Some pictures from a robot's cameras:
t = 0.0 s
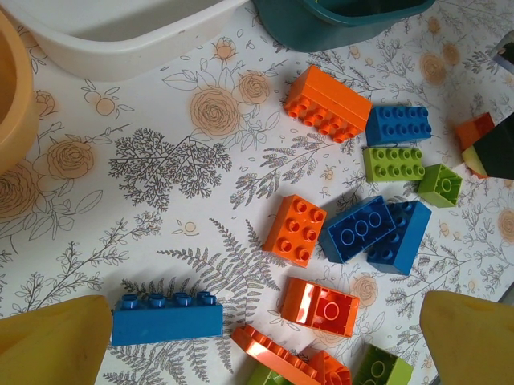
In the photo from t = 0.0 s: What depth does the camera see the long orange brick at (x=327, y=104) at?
247 millimeters.
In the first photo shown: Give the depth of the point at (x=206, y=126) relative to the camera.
It's roughly 241 millimeters from the lens.
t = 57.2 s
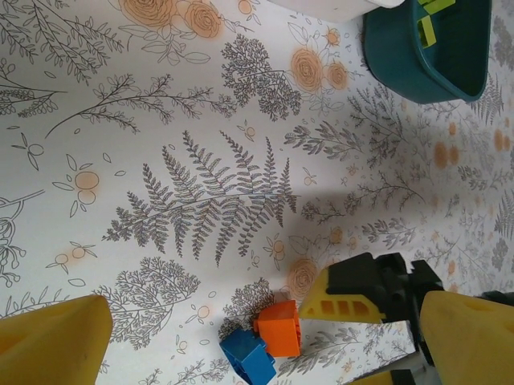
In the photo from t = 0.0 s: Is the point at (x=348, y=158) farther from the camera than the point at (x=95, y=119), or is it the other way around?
That's the point at (x=348, y=158).
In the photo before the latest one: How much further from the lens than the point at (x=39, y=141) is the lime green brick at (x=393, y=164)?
97 millimeters farther.
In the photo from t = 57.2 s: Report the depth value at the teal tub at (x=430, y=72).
Somewhere near 296 millimeters.
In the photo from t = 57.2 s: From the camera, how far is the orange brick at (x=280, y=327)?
I'd say 240 millimeters.
